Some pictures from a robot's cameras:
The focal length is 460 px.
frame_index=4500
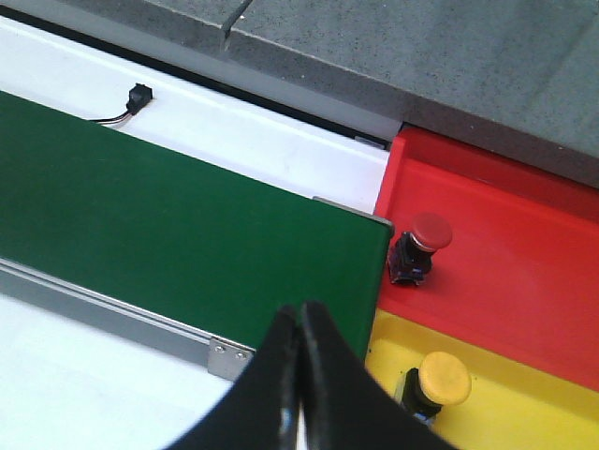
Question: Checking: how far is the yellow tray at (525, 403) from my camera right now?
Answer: 41.2 centimetres

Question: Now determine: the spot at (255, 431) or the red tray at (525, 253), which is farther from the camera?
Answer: the red tray at (525, 253)

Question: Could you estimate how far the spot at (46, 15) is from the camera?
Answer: 57.9 centimetres

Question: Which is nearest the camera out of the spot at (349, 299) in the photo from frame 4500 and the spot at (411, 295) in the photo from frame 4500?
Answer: the spot at (349, 299) in the photo from frame 4500

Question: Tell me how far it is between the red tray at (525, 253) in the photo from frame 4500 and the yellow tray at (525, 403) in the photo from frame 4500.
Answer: 17.3 centimetres

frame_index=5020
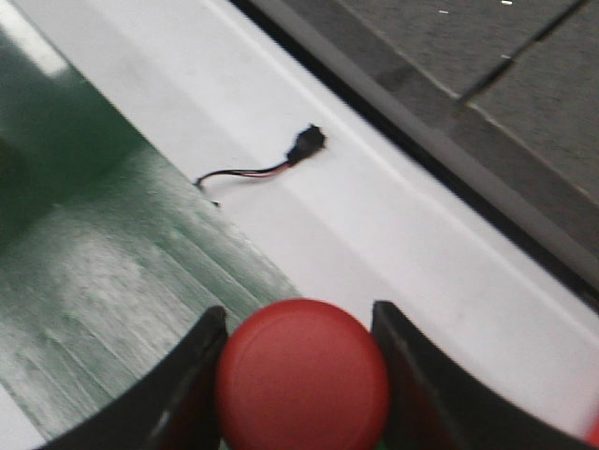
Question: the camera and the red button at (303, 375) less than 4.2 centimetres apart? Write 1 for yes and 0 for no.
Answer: 0

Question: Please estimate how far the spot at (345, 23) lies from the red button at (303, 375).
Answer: 32.3 centimetres

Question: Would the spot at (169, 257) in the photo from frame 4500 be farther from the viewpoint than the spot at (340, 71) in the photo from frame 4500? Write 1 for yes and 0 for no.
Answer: 0

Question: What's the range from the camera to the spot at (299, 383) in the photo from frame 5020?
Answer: 8.6 centimetres

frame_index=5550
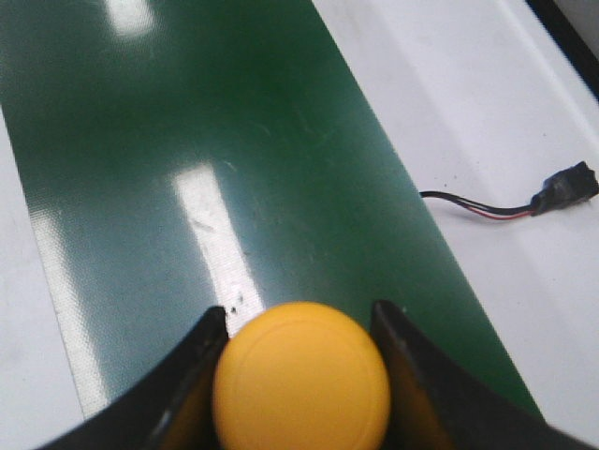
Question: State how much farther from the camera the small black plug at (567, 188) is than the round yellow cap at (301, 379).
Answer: 17.4 centimetres

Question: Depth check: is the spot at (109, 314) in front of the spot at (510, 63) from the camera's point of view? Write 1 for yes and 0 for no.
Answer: 1

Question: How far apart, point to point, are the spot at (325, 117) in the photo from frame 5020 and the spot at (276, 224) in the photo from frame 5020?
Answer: 11.5 centimetres

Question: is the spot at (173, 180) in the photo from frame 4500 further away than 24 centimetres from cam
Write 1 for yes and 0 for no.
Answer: 1

